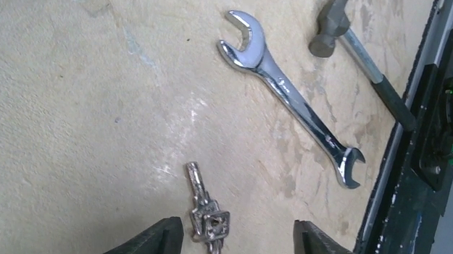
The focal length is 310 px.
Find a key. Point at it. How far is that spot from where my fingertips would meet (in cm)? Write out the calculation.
Where the fingertips would meet: pixel (237, 225), depth ~ 14.8 cm
Key: pixel (209, 218), depth ~ 18.0 cm
Forward = object depth - fingertip depth = 18.0 - 14.8 = 3.2 cm
Right of the fingertips ~ -1.8 cm
Down from the fingertips ~ 0.2 cm
Distance = sqrt(forward**2 + right**2 + down**2) = sqrt(3.2**2 + (-1.8)**2 + 0.2**2) = 3.7 cm
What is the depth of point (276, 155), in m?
0.214
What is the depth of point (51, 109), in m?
0.130
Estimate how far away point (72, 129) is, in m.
0.135
